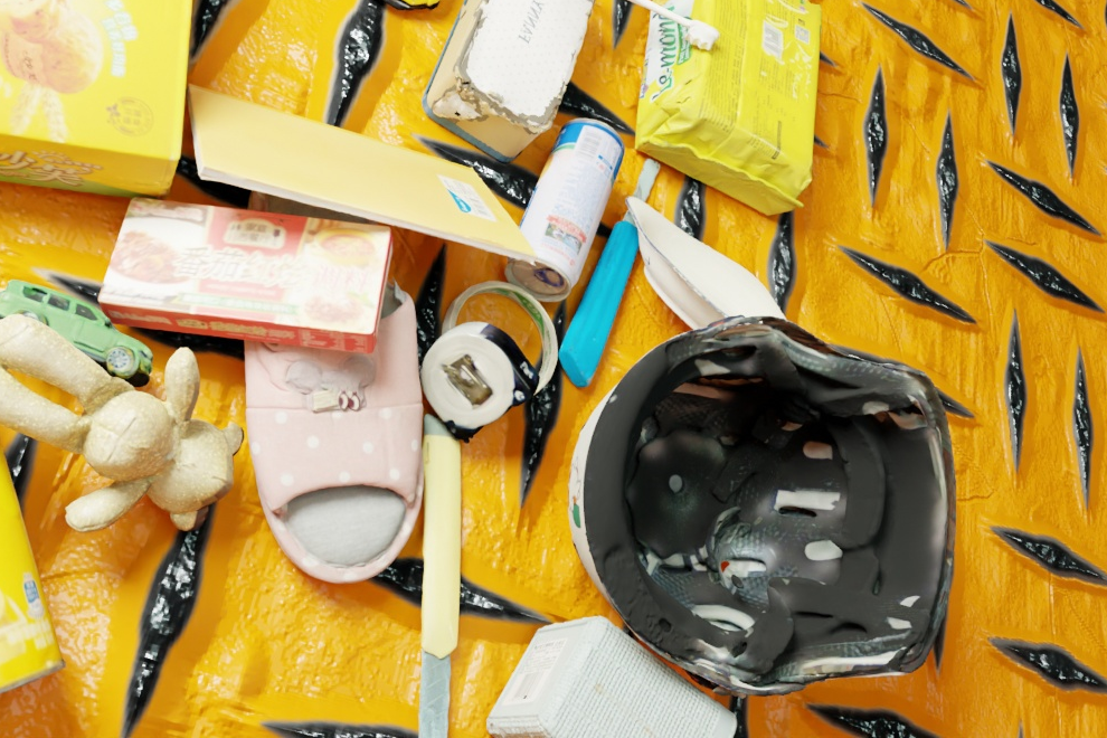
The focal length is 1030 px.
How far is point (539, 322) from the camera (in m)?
0.701
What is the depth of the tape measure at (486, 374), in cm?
65.8
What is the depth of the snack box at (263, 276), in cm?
58.6
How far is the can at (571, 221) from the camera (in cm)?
74.5
